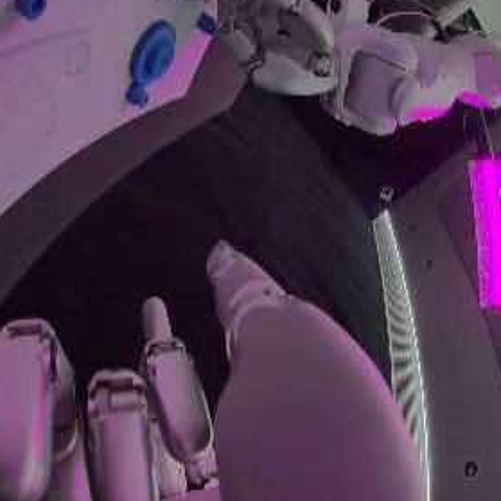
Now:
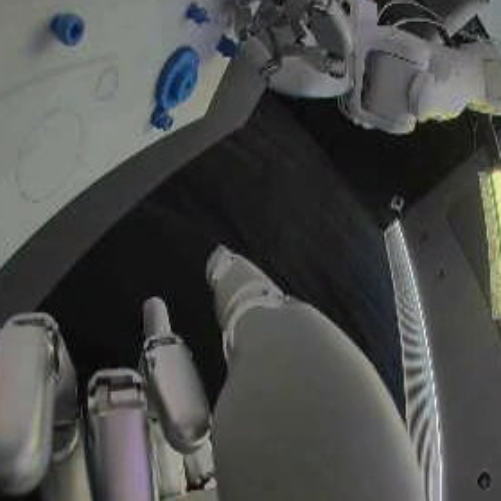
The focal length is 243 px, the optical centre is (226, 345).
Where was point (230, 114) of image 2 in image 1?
[214, 95]
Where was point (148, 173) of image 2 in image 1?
[126, 153]
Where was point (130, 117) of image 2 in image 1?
[103, 93]
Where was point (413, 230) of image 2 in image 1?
[402, 221]
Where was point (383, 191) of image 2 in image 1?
[371, 180]
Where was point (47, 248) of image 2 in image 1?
[20, 228]
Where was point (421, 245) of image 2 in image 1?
[409, 235]
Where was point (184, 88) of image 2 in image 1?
[160, 65]
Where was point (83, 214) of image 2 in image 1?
[57, 193]
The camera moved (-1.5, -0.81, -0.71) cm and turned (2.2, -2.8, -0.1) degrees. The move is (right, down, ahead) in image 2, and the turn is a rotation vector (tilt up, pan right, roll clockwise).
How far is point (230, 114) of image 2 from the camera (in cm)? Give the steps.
In image 1: (214, 95)
Lens distortion: too large to triangulate
Depth by eye ≈ 47.0 cm
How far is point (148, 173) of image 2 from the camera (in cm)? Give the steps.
In image 1: (126, 153)
Lens distortion: too large to triangulate
Depth by eye ≈ 32.6 cm
